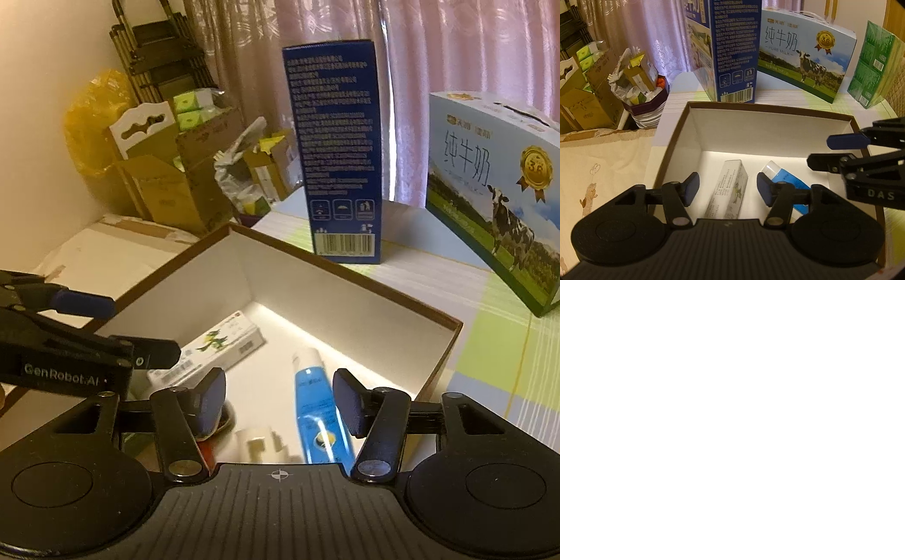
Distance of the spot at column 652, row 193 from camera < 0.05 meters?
no
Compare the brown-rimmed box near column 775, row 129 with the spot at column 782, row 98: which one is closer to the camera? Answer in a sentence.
The brown-rimmed box near column 775, row 129 is the nearer one.
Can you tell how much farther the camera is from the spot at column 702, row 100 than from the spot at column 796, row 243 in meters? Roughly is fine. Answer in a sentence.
My estimate is 0.34 meters.
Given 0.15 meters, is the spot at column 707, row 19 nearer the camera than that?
no
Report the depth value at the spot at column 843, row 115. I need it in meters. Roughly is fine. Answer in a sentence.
The depth is 0.19 meters.
